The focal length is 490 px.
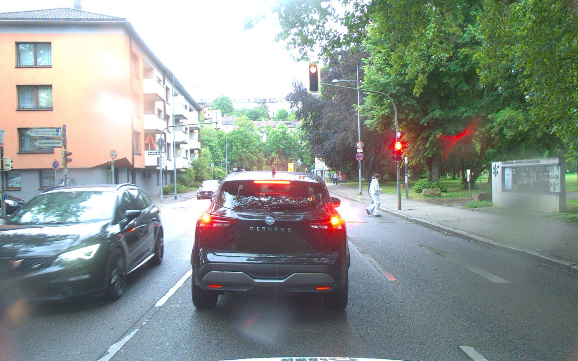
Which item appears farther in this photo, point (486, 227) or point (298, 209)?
point (486, 227)

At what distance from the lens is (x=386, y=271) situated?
8.28 metres

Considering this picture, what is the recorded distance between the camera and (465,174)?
1458 inches

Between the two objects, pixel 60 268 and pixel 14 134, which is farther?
pixel 14 134

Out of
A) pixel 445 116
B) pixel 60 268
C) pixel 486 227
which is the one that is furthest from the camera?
pixel 445 116

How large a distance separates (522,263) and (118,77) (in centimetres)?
3025

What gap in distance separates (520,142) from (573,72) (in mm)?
14465

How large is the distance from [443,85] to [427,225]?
1836 cm

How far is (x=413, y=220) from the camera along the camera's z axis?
62.0ft

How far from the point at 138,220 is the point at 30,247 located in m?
1.75

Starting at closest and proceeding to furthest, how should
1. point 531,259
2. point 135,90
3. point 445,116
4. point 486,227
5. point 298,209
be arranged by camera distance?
point 298,209, point 531,259, point 486,227, point 445,116, point 135,90

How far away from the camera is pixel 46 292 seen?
18.8 ft

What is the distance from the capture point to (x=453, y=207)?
2216cm

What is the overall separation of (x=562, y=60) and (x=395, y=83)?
592 inches

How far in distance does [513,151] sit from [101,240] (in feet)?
102

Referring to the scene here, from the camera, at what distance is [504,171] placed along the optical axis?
19960mm

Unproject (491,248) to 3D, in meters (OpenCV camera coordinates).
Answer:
(4.55, 1.56, 11.18)

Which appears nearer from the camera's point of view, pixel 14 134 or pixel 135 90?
pixel 14 134

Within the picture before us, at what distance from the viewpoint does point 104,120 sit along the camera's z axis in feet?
109

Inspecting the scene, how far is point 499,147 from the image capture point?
31.4 metres

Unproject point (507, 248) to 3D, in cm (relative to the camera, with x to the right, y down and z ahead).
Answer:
(482, 151, 1097)

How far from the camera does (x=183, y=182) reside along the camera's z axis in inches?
2078

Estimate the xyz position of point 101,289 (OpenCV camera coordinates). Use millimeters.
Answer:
(-2446, 1358, 6186)
